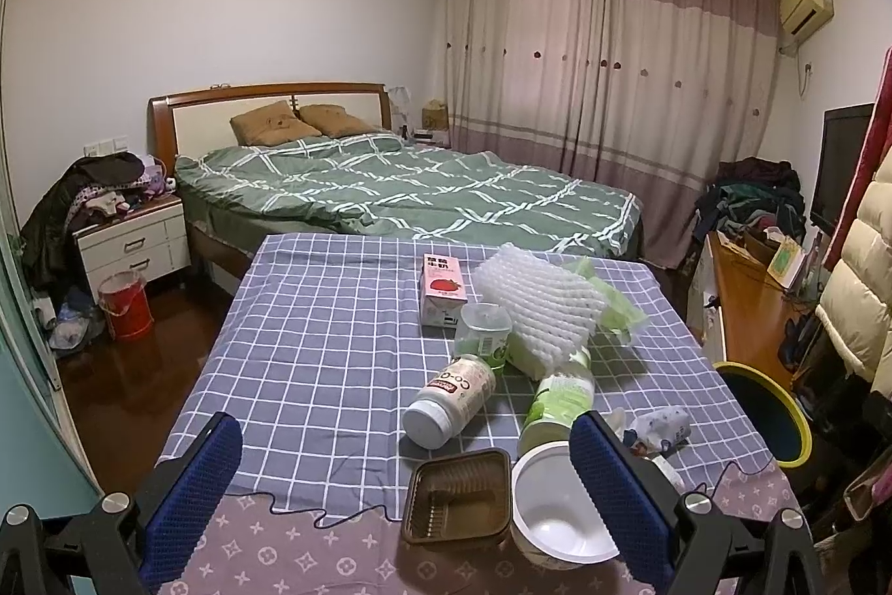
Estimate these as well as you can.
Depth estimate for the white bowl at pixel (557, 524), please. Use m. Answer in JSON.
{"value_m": 0.246}

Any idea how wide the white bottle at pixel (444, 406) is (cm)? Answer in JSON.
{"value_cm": 4.5}

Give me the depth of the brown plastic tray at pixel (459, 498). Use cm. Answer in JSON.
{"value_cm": 26.1}

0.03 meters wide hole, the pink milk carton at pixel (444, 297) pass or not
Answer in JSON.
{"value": false}

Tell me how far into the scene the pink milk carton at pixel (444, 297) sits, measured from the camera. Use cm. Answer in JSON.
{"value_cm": 44.9}

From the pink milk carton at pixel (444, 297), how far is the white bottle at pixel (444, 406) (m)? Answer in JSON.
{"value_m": 0.172}

